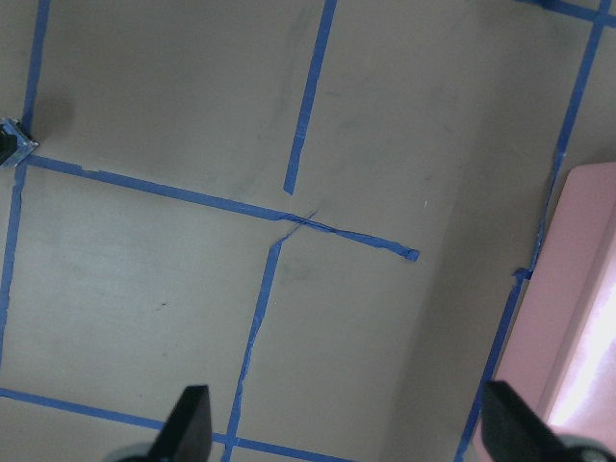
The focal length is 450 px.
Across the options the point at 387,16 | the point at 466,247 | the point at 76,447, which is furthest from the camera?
the point at 76,447

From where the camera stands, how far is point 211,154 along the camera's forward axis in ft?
1.346

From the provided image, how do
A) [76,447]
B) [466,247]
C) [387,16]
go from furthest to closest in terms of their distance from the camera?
[76,447] → [466,247] → [387,16]

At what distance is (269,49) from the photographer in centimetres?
39.5

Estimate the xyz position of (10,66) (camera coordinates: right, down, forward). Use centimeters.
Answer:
(-26.6, -14.7, 39.4)

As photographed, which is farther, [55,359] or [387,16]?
[55,359]

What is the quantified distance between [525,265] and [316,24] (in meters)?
0.298

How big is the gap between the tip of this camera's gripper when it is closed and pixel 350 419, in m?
0.327

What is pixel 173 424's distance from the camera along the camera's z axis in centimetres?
12.0

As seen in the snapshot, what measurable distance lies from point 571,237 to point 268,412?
33.0 cm

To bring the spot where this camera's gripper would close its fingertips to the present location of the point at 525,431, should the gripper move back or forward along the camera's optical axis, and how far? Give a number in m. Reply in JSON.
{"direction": "back", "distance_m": 0.045}

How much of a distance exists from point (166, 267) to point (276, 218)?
0.382ft

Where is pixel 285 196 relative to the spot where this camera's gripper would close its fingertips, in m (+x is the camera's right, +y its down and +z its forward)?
(-0.034, -0.091, 0.257)

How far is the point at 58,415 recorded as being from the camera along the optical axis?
452 mm

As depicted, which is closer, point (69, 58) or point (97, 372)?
point (69, 58)

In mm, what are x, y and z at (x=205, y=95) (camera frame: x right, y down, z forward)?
(-93, -123, 401)

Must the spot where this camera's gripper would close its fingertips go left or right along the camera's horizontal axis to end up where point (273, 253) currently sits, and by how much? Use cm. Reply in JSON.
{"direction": "left", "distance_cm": 4.6}

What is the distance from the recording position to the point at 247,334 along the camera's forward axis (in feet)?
1.445

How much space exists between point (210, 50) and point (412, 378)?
368 mm

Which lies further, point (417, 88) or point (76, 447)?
point (76, 447)

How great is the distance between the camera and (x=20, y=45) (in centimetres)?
39.1

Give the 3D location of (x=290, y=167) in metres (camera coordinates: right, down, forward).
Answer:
(-0.018, -0.060, 0.413)

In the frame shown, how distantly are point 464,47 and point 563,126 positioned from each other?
0.118m

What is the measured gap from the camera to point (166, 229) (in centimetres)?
42.1

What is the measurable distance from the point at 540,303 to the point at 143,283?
37.0 cm

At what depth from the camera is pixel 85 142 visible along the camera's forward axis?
40.6cm

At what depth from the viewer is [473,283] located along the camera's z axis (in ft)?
1.428
